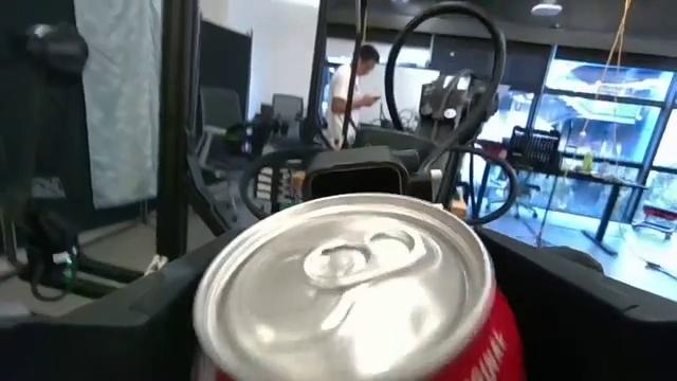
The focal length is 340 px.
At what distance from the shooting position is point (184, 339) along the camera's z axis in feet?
0.232

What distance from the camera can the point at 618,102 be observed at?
140.42 inches

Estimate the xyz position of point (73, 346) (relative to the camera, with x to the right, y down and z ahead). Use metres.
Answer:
(-0.035, 0.021, 0.045)

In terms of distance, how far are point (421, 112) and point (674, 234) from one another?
487.7 centimetres

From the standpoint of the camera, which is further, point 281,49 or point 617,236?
point 617,236

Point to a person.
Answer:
(344, 95)

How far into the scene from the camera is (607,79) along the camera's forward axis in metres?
3.545

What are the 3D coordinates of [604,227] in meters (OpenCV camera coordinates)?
(3.016, 0.452, 3.822)

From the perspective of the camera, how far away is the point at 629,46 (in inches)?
133.28

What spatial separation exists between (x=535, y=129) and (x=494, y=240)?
4.121 metres

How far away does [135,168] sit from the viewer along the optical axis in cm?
258.6

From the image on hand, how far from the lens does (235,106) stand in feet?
11.464

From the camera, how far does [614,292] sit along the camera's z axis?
0.066m

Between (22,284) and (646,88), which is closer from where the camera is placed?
(22,284)

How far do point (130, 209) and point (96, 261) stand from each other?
7.708 feet

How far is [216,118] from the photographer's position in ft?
10.937

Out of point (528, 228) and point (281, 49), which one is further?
point (528, 228)

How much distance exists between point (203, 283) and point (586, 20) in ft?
14.718
